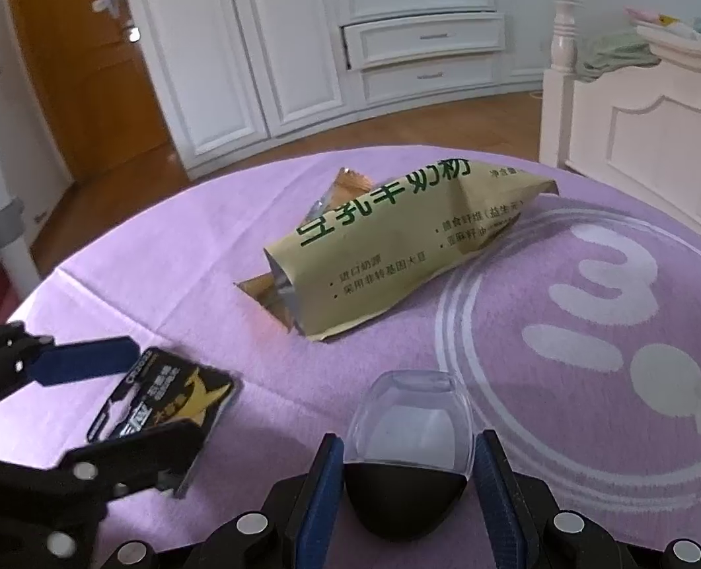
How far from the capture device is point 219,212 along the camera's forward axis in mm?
262

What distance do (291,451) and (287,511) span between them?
5.2cm

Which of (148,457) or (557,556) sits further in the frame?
(148,457)

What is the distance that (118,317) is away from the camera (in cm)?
21.0

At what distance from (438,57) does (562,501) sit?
87.83 inches

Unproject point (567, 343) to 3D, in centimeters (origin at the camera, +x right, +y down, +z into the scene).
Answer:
(8.1, 2.0, 13.7)

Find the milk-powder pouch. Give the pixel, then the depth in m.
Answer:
(402, 240), 0.164 m

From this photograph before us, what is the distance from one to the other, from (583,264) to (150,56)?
6.382 feet

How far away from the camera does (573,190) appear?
0.202 metres

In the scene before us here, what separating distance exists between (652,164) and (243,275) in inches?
38.41

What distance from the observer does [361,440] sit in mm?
115

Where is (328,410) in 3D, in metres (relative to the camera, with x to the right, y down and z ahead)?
(-0.008, 0.044, 0.140)

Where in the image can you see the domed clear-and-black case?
[409,465]

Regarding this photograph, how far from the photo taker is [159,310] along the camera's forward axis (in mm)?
206

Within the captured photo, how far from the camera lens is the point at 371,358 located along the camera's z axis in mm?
154

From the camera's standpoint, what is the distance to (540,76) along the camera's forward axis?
6.872 ft

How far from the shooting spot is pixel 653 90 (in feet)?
2.138

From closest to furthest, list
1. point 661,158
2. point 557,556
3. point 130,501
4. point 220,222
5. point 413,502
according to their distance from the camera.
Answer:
point 557,556, point 413,502, point 130,501, point 220,222, point 661,158

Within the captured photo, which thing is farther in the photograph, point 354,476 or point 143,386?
point 143,386
